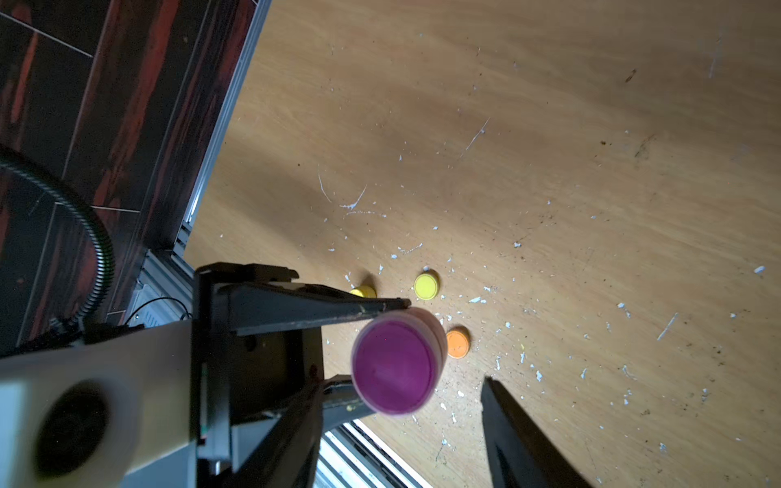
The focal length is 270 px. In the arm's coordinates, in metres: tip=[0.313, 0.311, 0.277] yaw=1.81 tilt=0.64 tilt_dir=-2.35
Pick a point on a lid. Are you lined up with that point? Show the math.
Lid: at (394, 366)
Spot straight below the gripper: (396, 397)
Gap right in the picture ≈ -0.001 m
Gap up in the picture ≈ 0.010 m
Picture right, in the arm's axes = (cos(yaw), sin(yaw)) = (cos(1.81), sin(1.81)) = (-0.237, 0.972)
Picture up, in the arm's axes = (-sin(yaw), cos(yaw)) = (-0.972, -0.237)
Move = gap right × picture right + gap up × picture up = -0.001 × (-0.237, 0.972) + 0.010 × (-0.972, -0.237) = (-0.009, -0.003) m
New position = tip + move = (0.313, 0.311) + (-0.009, -0.003) = (0.304, 0.308) m
Distance to move = √((-0.009)² + (-0.003)²) = 0.009 m
Lined up (within 0.02 m)? 0.009 < 0.02, so yes
